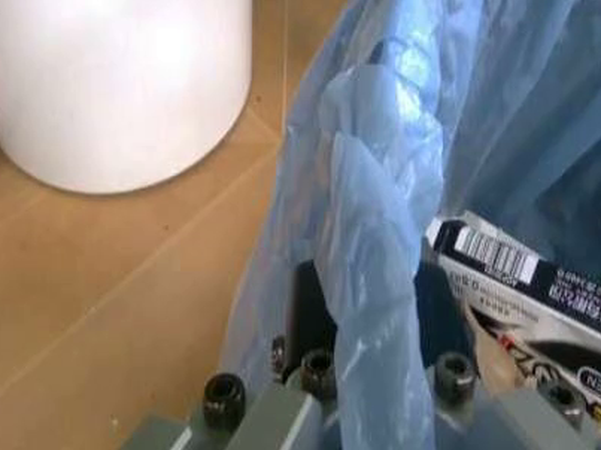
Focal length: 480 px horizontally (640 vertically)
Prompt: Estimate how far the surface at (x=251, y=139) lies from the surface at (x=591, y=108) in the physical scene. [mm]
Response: 470 mm

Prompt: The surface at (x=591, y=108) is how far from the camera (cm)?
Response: 19.2 cm

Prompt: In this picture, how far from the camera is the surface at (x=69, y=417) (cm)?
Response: 45.3 cm

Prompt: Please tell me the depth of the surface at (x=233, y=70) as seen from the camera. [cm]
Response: 57.5 cm

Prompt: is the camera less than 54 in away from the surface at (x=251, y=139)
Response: yes

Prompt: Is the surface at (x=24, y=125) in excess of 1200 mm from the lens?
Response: no

